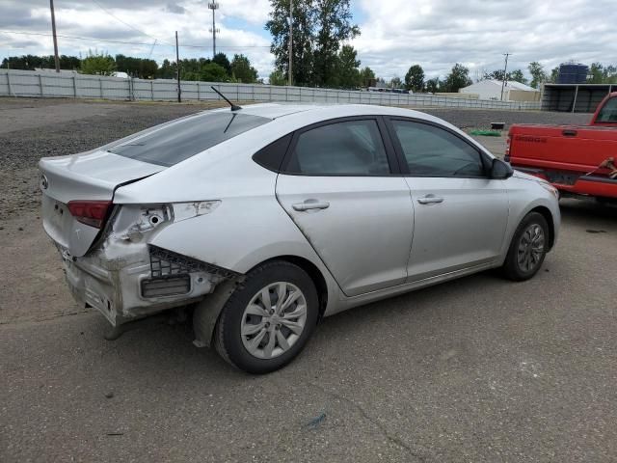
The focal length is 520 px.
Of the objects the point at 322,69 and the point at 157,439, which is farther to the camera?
the point at 322,69

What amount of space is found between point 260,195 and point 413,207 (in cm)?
127

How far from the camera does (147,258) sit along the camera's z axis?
2.74m

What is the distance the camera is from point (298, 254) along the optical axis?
3.21m

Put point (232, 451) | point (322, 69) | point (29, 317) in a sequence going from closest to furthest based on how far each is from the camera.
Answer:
point (232, 451), point (29, 317), point (322, 69)

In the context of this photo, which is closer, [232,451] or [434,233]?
[232,451]

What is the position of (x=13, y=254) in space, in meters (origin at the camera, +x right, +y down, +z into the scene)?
(-3.01, 0.23, 5.34)

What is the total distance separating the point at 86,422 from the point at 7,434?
0.37 m

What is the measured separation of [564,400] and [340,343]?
56.6 inches

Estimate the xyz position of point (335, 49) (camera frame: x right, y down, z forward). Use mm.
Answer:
(3622, -24824, 71688)

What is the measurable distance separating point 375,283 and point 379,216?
49 cm

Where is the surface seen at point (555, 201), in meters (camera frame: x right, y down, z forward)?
(2.42, -0.30, 5.14)

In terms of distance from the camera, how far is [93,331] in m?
3.81

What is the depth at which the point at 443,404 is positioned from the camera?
2998 mm

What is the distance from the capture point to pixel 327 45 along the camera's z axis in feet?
232

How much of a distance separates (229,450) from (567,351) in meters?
2.43

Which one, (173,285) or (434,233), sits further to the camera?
(434,233)

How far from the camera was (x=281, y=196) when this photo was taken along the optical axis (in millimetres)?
3166

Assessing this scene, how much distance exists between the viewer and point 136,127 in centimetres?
1745

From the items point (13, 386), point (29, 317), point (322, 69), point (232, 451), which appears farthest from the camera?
point (322, 69)

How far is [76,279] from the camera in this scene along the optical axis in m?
3.12

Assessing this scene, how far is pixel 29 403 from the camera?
2936 mm

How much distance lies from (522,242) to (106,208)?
3.73 meters
